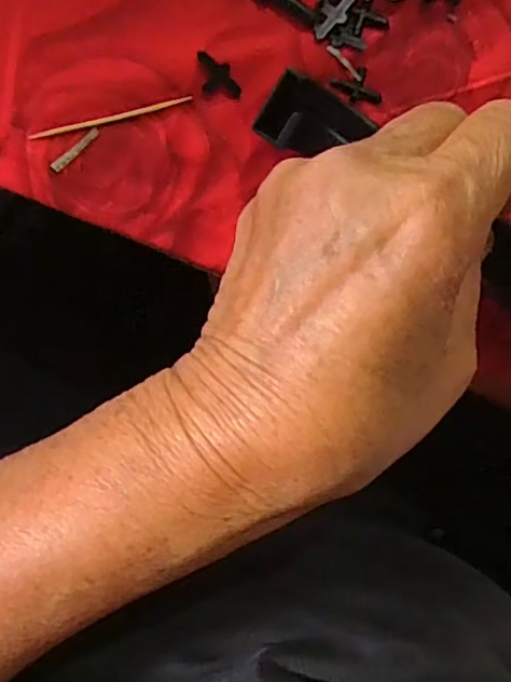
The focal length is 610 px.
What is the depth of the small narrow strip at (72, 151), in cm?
23.2
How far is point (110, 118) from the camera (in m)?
0.23
